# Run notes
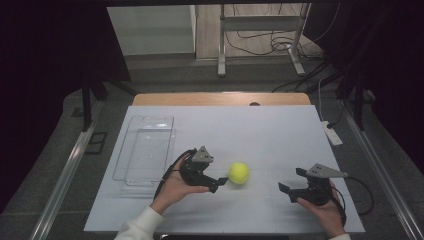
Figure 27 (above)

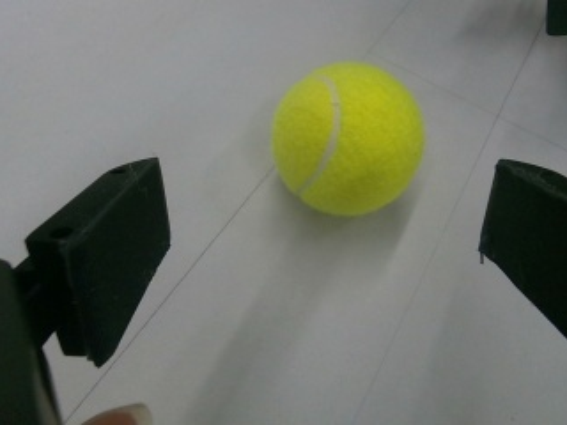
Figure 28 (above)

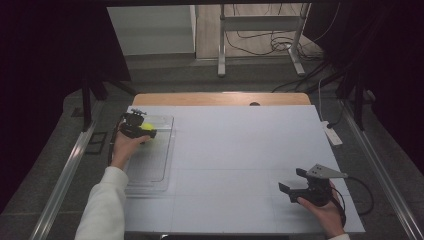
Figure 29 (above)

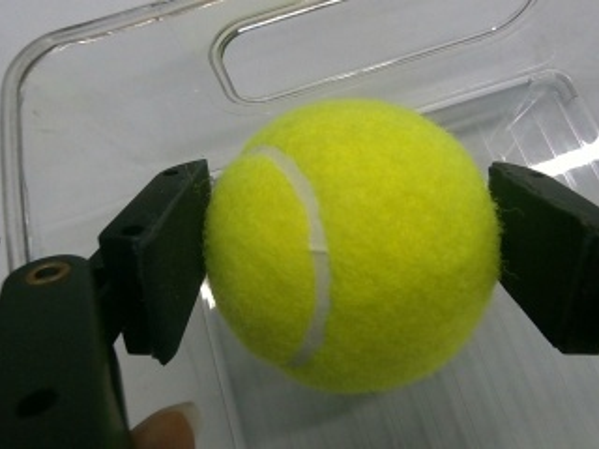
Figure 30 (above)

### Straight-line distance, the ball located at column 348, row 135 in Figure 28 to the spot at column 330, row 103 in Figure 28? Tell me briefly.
roughly 1.4 centimeters

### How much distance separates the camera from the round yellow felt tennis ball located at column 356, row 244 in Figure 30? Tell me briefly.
It's roughly 7.9 centimeters from the lens.

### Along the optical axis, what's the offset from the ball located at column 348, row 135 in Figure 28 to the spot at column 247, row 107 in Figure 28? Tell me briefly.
The spot at column 247, row 107 in Figure 28 is 7.9 centimeters farther back.

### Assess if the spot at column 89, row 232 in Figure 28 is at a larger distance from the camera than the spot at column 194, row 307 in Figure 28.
No

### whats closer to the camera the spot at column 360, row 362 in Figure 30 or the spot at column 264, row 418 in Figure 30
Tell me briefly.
The spot at column 360, row 362 in Figure 30 is nearer the lens.

